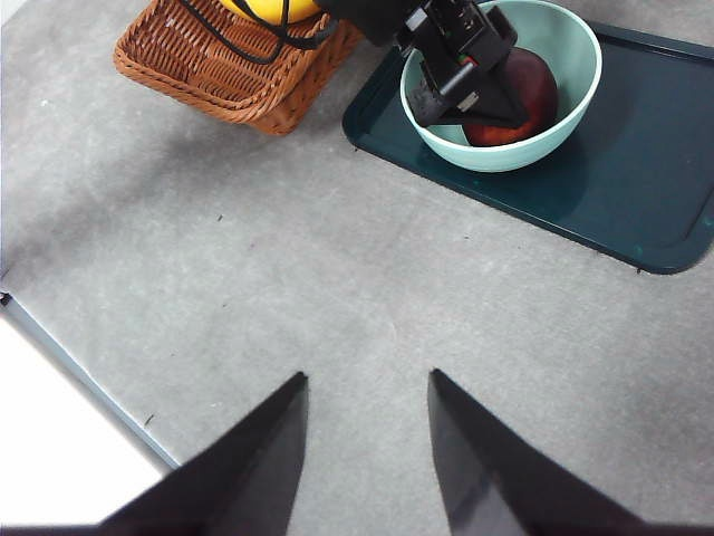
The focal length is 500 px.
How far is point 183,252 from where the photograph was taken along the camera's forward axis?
0.40m

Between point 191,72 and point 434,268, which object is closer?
point 434,268

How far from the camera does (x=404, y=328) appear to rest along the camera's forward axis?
32.3 cm

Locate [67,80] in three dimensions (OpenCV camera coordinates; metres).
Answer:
(-0.326, -0.203, 0.551)

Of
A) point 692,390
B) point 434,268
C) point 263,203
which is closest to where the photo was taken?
point 692,390

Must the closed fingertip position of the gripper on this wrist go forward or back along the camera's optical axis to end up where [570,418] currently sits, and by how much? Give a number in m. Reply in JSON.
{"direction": "forward", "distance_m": 0.152}

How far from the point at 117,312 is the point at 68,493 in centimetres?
13.1

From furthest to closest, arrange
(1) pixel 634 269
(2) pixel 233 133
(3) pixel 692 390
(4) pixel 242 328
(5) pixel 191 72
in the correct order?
1. (5) pixel 191 72
2. (2) pixel 233 133
3. (4) pixel 242 328
4. (1) pixel 634 269
5. (3) pixel 692 390

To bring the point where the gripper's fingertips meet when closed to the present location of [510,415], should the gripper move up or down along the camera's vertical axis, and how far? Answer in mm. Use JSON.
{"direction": "down", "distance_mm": 55}

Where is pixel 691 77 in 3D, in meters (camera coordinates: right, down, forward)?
(0.216, -0.126, 0.335)

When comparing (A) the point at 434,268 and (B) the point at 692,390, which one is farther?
(A) the point at 434,268

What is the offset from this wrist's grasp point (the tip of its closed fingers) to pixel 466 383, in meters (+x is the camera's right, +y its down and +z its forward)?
(0.059, 0.040, 0.175)

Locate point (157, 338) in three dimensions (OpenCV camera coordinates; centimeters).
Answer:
(-15.5, 5.4, 37.6)

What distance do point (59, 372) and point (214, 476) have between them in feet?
1.25

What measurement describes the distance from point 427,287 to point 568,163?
124 mm

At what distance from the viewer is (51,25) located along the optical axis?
0.61 meters

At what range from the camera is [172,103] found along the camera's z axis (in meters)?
0.48

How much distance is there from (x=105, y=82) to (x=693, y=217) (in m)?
0.55

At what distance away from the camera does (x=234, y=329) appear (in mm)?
360

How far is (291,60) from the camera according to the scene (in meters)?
0.36

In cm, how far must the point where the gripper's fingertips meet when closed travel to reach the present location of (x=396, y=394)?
19.2

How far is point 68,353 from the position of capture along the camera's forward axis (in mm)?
396

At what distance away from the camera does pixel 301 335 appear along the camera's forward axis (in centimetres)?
34.2

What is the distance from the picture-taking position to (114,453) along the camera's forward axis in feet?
1.14

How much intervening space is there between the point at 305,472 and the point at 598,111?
30.5cm

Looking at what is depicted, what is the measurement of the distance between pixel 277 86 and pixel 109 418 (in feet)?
0.87

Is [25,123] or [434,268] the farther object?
[25,123]
